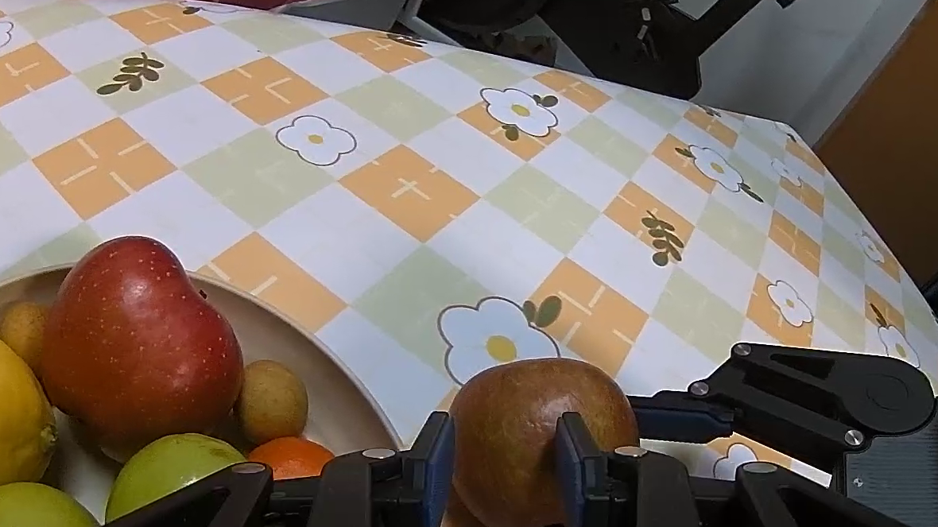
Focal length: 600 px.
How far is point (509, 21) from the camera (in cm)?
130.8
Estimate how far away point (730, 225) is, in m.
0.407
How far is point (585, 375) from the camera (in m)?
0.175
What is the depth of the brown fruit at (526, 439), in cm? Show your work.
Real span ≈ 5.7 cm
Edges: (465, 504), (595, 367)
Span in pixels = √((595 - 465)² + (504 - 367)²) = 189 px
Depth = focal length · real span / span in pixels = 600 · 5.7 / 189 = 18.1 cm
